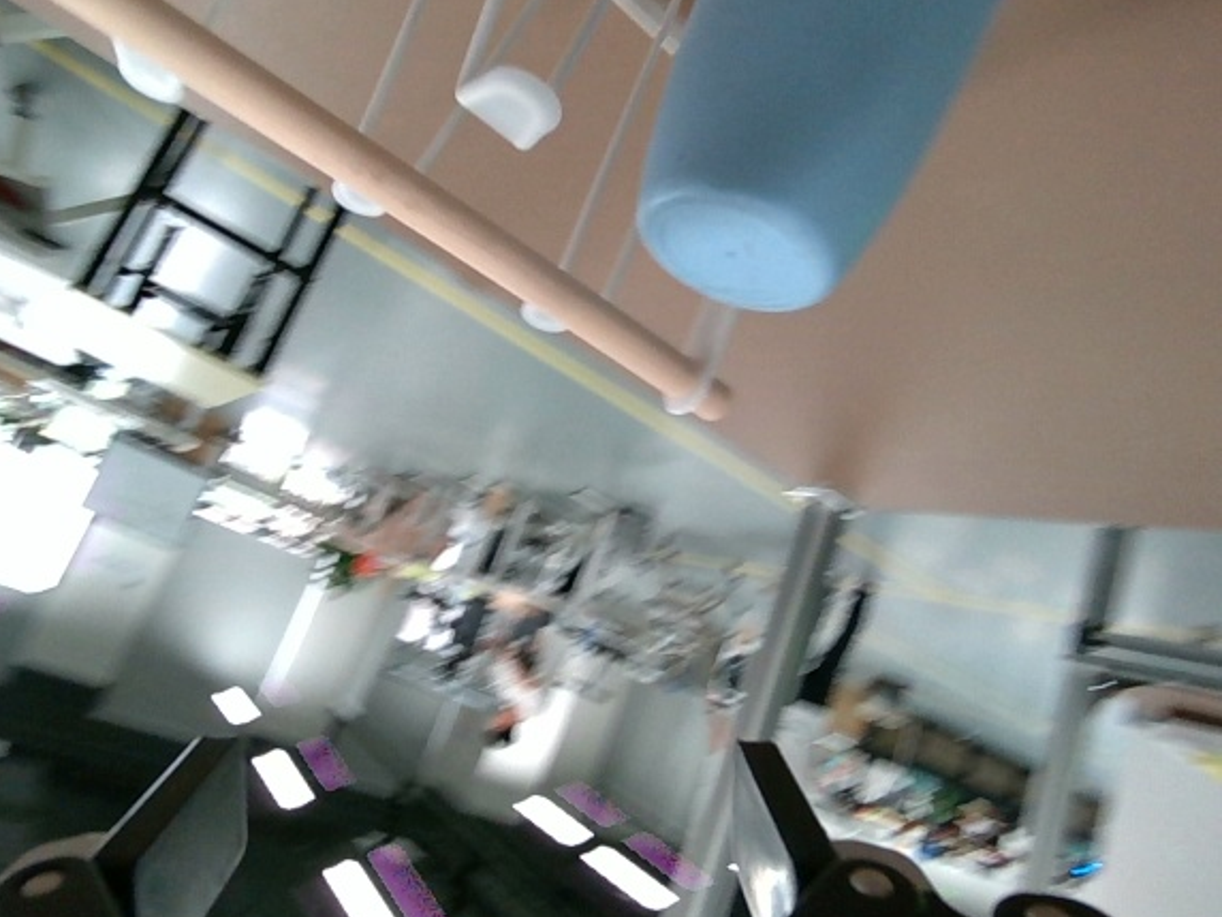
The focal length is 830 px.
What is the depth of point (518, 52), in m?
0.400
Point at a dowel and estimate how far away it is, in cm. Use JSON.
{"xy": [349, 176], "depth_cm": 21.3}
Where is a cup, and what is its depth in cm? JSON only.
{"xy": [827, 99], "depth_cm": 20.4}
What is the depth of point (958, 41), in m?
0.221
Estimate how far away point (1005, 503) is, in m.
0.734
